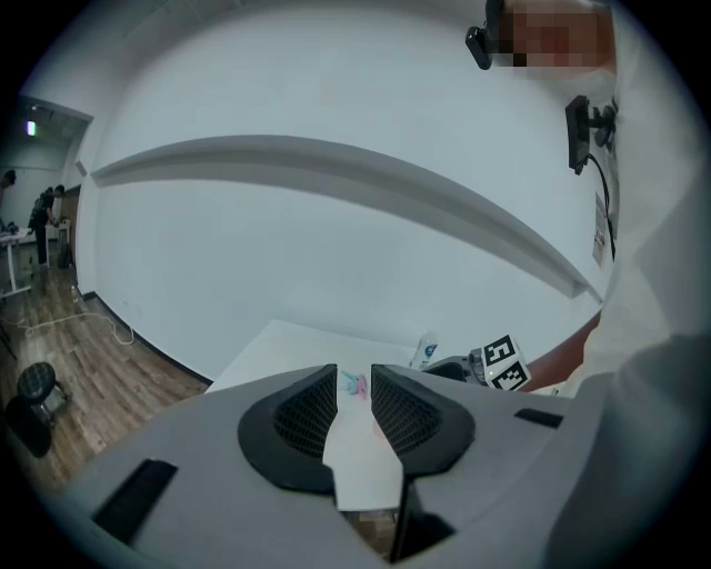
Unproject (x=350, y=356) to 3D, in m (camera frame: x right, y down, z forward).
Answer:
(-0.028, 0.268, 0.603)

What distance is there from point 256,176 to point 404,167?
64.8 cm

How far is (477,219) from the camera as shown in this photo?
678mm

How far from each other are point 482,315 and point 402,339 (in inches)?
18.22

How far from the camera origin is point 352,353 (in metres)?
0.622

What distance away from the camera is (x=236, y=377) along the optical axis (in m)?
0.358

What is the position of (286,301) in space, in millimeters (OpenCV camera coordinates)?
(-332, 78, 741)

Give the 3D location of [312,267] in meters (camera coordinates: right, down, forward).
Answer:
(-0.195, -0.076, 0.711)

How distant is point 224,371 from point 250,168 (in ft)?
2.736

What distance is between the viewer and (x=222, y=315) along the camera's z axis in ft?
2.474

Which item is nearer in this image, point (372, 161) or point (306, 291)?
point (372, 161)

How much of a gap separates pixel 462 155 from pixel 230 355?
1.492 meters

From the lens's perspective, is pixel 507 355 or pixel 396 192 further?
pixel 396 192

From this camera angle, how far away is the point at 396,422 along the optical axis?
7.9cm

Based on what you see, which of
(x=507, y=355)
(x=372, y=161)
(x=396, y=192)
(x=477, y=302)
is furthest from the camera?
(x=477, y=302)

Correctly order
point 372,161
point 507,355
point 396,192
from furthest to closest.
point 396,192
point 372,161
point 507,355

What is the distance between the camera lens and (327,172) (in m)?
0.632

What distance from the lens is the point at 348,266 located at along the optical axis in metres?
0.714

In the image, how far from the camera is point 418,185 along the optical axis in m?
0.632

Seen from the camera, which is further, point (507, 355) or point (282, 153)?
point (282, 153)

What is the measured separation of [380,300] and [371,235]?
0.290 metres

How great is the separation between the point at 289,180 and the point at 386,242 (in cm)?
50.4

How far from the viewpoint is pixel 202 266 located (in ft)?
2.296
